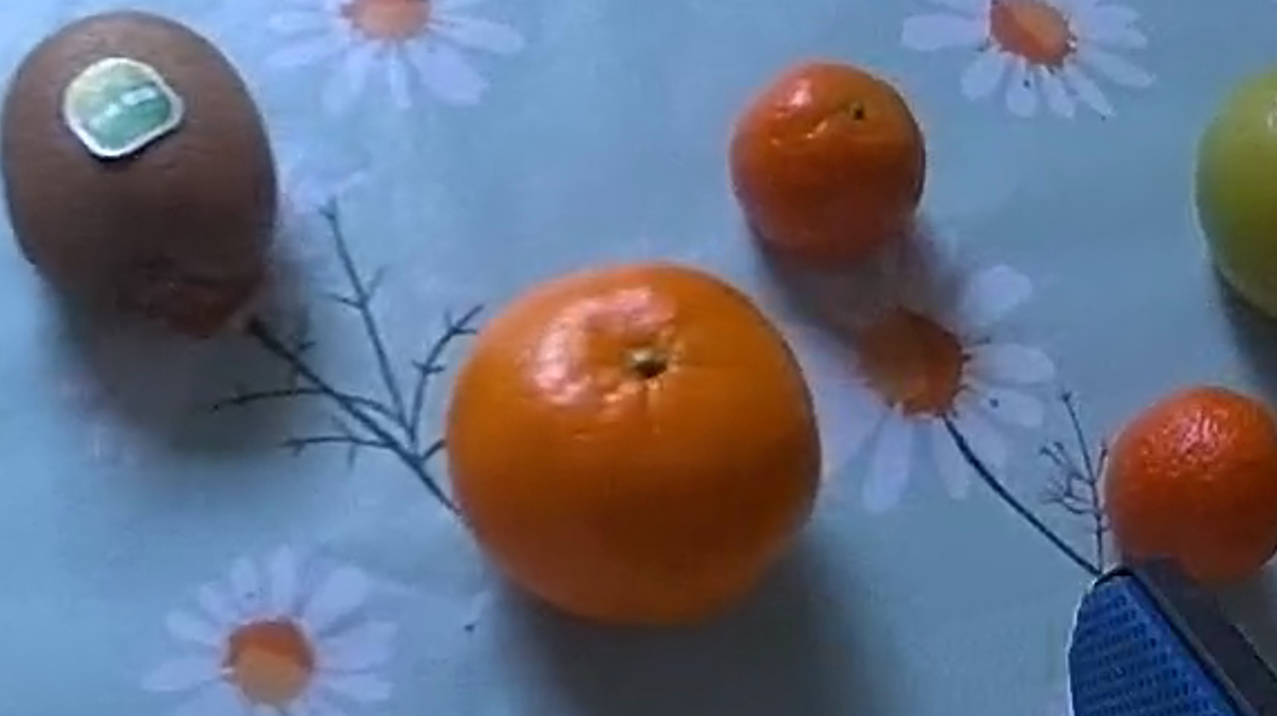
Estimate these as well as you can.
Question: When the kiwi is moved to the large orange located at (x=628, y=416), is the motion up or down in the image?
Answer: down

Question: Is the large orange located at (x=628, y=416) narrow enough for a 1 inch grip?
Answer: No

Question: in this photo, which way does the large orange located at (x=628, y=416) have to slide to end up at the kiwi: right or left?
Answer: left

